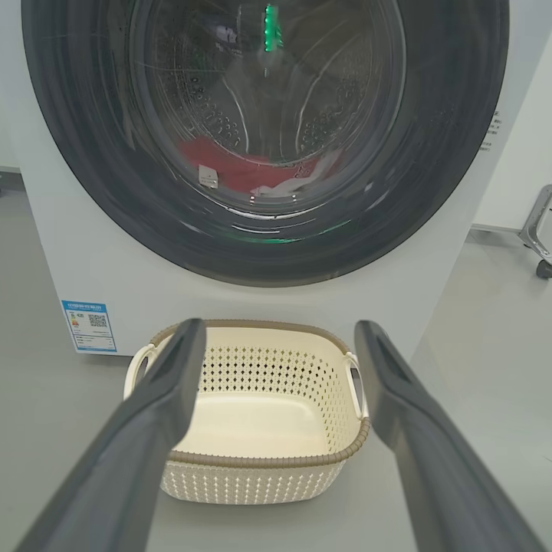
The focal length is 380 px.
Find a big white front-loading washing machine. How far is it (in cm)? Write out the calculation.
Pixel: (257, 139)
Endpoints: (23, 177), (489, 177)
Size in the image = 489 - 23 = 466 px
Physical size: about 50.4 cm
Distance from the camera = focal length * physical size / size in the image = 380 * 50.4 / 466 = 41.1 cm
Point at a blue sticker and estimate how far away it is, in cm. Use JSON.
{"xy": [87, 317], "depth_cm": 51.5}
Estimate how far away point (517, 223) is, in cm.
108.9
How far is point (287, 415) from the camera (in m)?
0.540
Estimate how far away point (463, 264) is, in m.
0.984
